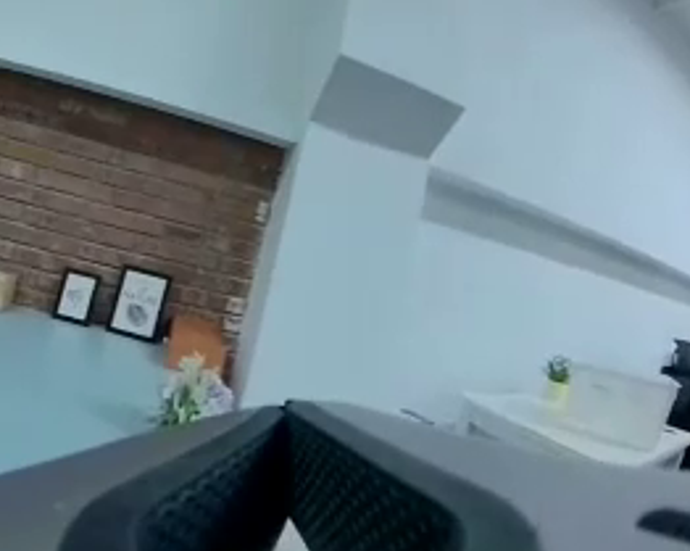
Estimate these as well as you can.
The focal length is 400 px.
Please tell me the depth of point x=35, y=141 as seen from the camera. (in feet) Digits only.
3.0
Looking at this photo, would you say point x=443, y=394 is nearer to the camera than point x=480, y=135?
No
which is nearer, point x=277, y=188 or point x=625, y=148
point x=277, y=188
